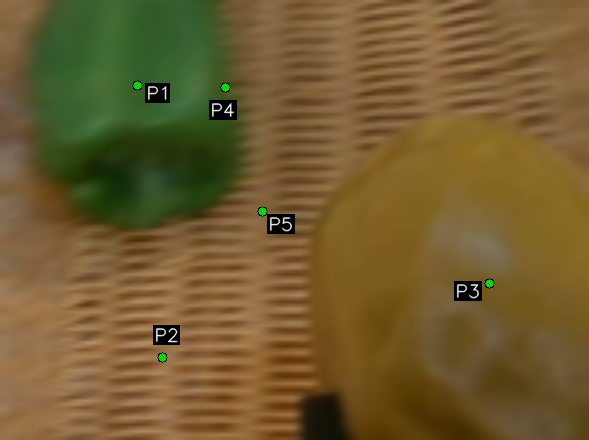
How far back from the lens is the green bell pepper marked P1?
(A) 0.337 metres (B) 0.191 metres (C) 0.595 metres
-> A
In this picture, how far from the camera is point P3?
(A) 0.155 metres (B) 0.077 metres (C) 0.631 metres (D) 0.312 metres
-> A
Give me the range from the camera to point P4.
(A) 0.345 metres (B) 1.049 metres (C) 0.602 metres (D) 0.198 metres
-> A
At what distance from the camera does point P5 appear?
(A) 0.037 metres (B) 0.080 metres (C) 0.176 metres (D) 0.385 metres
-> D
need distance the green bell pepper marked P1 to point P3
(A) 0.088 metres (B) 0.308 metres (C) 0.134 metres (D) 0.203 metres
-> D
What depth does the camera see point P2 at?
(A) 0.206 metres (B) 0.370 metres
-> B
